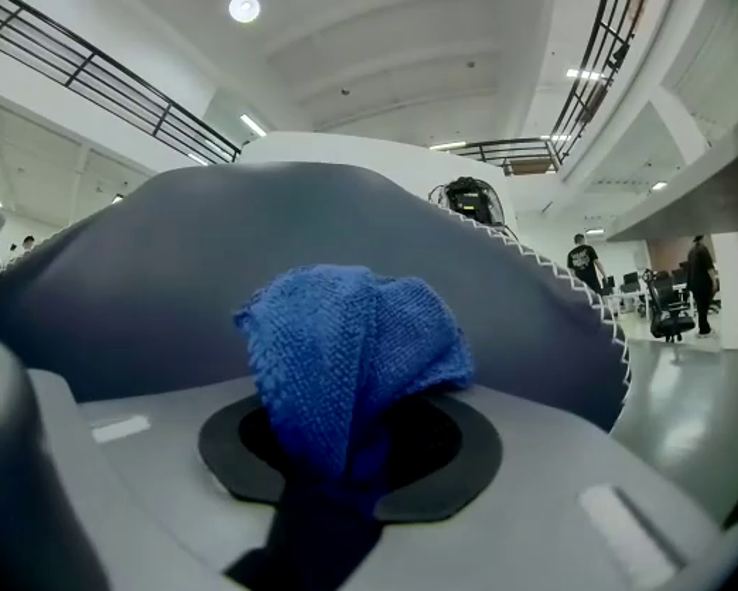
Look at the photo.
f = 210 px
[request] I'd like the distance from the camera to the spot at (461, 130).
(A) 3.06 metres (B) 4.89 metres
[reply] B
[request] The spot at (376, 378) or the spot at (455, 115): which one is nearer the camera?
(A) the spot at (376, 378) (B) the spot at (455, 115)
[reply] A
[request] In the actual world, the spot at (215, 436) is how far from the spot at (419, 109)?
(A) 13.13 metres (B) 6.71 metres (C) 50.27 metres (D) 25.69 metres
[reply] B
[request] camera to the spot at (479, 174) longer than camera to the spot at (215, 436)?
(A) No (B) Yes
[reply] B
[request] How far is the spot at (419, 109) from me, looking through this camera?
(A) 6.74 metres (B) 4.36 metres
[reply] B
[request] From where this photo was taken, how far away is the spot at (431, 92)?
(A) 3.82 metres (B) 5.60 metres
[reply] A
